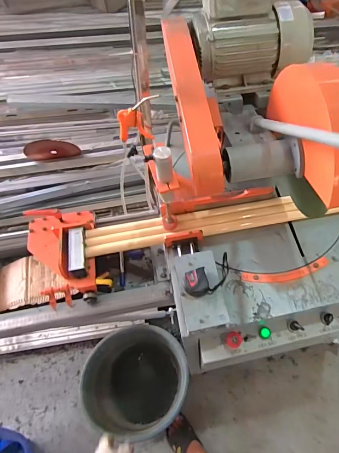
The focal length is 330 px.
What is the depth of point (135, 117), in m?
0.795
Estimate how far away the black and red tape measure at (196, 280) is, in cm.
80.6
